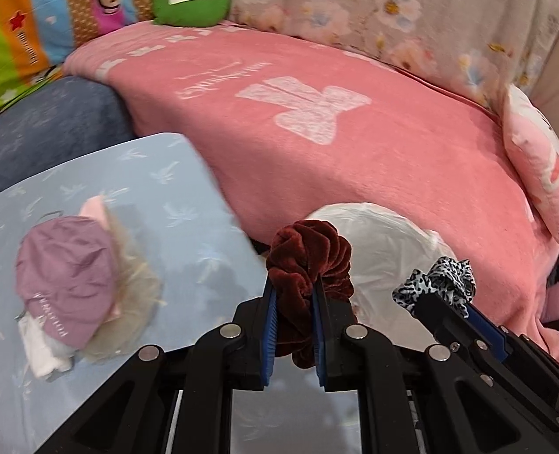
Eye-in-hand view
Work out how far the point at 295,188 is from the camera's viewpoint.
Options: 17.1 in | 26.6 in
17.1 in
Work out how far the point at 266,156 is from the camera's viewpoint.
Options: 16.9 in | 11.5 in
16.9 in
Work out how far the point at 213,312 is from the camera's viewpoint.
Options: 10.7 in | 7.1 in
10.7 in
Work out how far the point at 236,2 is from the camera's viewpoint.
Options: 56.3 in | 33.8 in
33.8 in
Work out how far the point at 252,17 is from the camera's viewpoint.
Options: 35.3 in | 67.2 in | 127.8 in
35.3 in
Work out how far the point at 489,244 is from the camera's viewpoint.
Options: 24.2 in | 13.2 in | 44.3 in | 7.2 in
13.2 in
